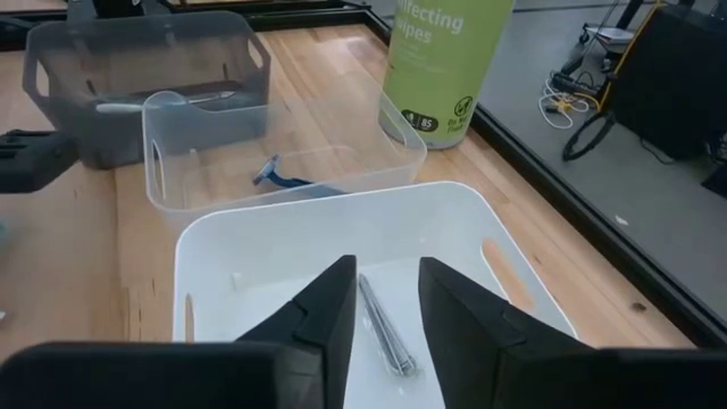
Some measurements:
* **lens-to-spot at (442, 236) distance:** 286mm
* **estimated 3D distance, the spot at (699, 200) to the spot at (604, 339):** 1962mm
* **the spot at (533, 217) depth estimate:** 359mm
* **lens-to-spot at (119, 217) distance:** 306mm
